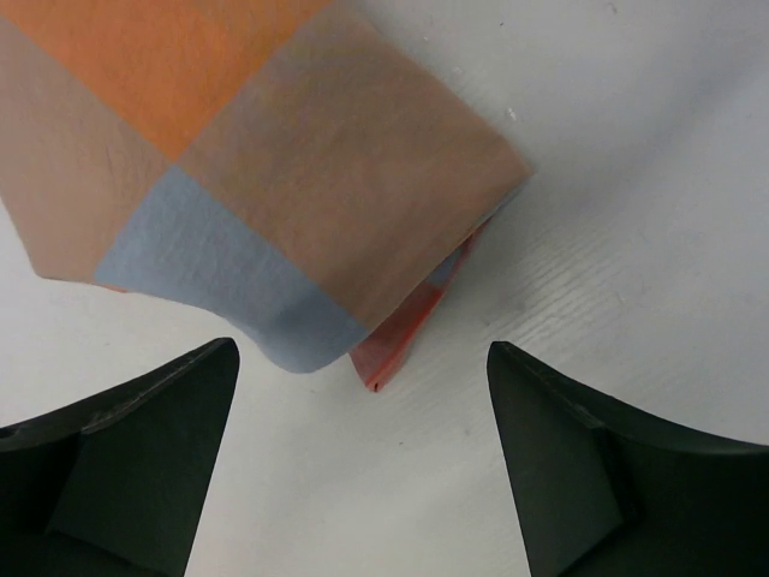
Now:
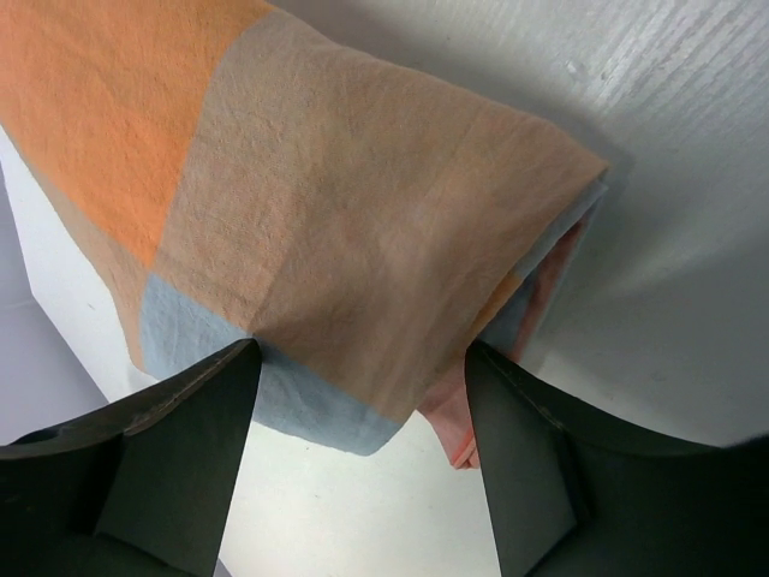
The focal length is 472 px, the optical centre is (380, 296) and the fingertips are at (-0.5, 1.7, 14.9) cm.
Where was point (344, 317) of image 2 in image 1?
[347, 239]
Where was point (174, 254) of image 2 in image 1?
[210, 154]
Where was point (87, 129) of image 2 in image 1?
[134, 12]
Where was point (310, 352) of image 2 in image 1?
[314, 263]
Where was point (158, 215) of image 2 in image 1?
[202, 115]
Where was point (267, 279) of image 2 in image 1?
[294, 195]
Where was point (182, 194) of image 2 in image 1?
[238, 103]
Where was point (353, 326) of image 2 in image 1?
[358, 249]
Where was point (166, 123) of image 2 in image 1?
[244, 39]
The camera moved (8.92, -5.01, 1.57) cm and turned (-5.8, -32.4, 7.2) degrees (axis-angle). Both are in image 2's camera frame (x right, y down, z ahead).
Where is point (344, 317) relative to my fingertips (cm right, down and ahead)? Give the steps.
In image 1: (347, 239)
Lens distortion: small
Corrected for the turn = (347, 239) rotated by (5.8, 32.4, -7.2) degrees = (625, 164)
Shift in x = 625 - 344 = 281 px
Pixels from centre = 625 - 380 = 245 px
Depth = (focal length · move right - pixels from centre · move ahead) / shift = (472 · 8.92 - 245 · 1.57) / 281 = (4210.24 - 384.65) / 281 = 3825.59 / 281 = 13.6 cm
Right of the camera = (x - centre x) · depth / focal length = (344 - 380) · 13.6 / 472 = -1.0 cm
Down from the camera = (y - centre y) · depth / focal length = (317 - 296) · 13.6 / 472 = 0.6 cm
Offset = (right, down, depth) - fingertips = (-1.0, 0.6, 13.6) - (-0.5, 1.7, 14.9) = (-0.5, -1.1, -1.3) cm
Between the fingers? maybe
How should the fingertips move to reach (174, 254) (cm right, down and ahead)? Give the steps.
In image 1: (210, 154)
Lens distortion: small
Corrected for the turn = (210, 154) rotated by (5.8, 32.4, -7.2) degrees = (464, 113)
Shift in x = 464 - 174 = 290 px
Pixels from centre = 464 - 380 = 84 px
Depth = (focal length · move right - pixels from centre · move ahead) / shift = (472 · 8.92 - 84 · 1.57) / 290 = (4210.24 - 131.88) / 290 = 4078.36 / 290 = 14.1 cm
Right of the camera = (x - centre x) · depth / focal length = (174 - 380) · 14.1 / 472 = -6.2 cm
Down from the camera = (y - centre y) · depth / focal length = (254 - 296) · 14.1 / 472 = -1.3 cm
Offset = (right, down, depth) - fingertips = (-6.2, -1.3, 14.1) - (-0.5, 1.7, 14.9) = (-5.7, -3.0, -0.8) cm
Between the fingers? no
